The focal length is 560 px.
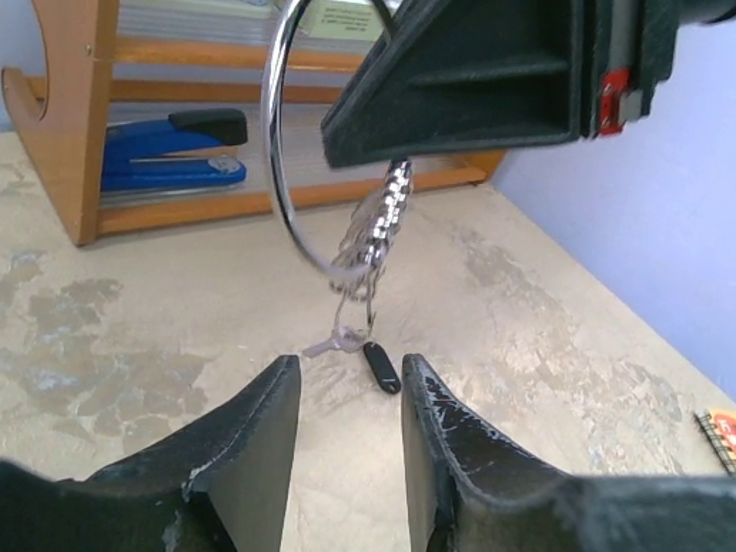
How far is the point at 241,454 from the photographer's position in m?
0.083

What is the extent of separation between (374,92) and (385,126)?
0.011 metres

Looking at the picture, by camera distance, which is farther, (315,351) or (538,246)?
(538,246)

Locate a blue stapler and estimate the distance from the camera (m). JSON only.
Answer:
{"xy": [174, 156], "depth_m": 0.477}

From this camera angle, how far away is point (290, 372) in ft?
0.421

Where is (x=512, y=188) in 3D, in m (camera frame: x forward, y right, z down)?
(0.755, 0.198, -0.119)

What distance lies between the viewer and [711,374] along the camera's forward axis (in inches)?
25.72

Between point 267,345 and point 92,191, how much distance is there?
159mm

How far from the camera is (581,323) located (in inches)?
23.44

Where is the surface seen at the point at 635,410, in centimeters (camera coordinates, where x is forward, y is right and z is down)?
(52.8, 25.9, 13.0)

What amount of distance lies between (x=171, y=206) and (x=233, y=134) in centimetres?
8.8

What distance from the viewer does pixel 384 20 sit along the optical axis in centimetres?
16.7

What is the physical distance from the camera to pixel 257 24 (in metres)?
0.420

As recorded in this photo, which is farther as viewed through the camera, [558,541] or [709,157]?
[709,157]

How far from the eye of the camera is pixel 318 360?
421 mm

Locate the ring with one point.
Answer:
(270, 141)

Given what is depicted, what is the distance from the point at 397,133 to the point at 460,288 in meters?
0.388

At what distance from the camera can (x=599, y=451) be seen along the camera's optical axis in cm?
47.0

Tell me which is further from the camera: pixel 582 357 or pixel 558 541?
pixel 582 357
